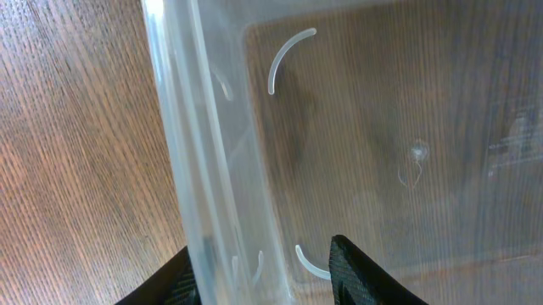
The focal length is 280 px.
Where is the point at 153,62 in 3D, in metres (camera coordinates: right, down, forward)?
(-0.059, -0.045, 0.136)

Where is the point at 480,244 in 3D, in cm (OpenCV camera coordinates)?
(13.2, 5.8, 17.3)

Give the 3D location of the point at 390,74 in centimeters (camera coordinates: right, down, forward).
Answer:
(6.3, -4.2, 14.5)

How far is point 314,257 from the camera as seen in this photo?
168 mm

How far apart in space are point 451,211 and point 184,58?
6.94 inches

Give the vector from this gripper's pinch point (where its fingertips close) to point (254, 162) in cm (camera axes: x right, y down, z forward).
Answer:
(-0.9, -2.9, 5.6)

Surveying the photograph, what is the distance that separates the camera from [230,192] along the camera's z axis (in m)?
0.15

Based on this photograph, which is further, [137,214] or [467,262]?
[467,262]

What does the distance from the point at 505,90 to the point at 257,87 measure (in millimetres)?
137

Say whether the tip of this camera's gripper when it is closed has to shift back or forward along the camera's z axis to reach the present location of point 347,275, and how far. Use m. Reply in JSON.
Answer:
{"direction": "back", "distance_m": 0.020}

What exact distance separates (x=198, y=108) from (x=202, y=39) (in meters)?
0.03

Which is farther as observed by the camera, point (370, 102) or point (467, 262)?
point (467, 262)

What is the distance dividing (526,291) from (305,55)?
214 mm

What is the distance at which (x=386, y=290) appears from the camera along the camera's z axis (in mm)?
59

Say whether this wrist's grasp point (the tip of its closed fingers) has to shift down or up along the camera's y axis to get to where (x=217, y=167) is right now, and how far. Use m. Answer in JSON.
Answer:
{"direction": "up", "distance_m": 0.026}

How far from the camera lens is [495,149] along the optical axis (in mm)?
159

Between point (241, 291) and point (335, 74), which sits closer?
point (335, 74)

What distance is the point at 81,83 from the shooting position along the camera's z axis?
13.7 centimetres

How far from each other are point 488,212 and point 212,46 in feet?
0.62

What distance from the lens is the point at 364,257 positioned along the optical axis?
7.5 centimetres

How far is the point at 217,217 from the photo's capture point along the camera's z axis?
15.7 cm

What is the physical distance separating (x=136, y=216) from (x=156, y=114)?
6.0cm

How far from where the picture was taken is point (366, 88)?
0.15m

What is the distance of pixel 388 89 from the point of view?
14.7cm

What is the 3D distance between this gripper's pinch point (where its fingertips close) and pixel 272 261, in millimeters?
78
